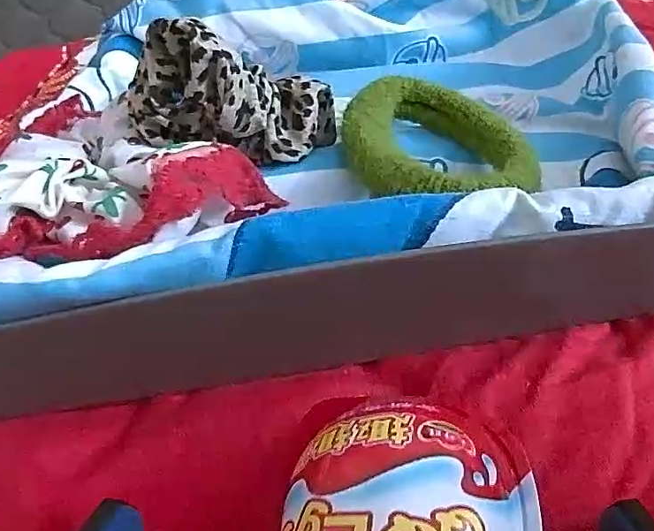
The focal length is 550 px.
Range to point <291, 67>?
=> Roughly 29.1cm.
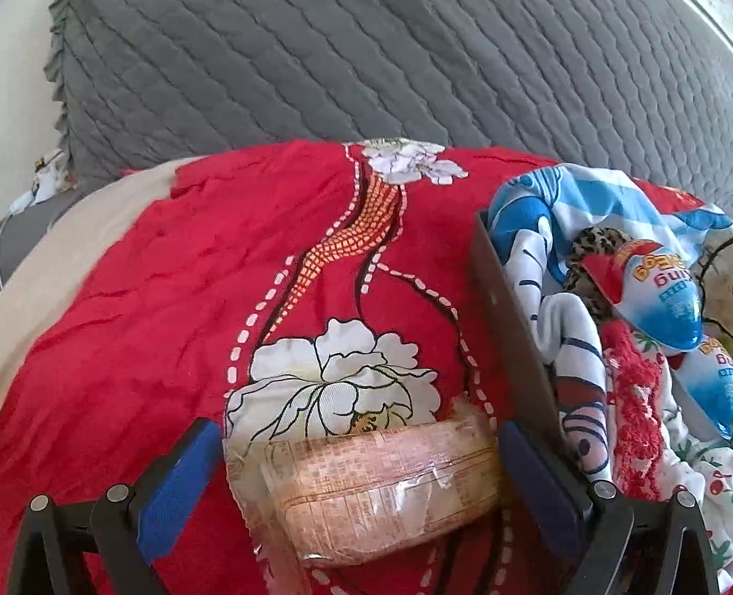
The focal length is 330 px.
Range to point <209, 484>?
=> Roughly 9.2cm.
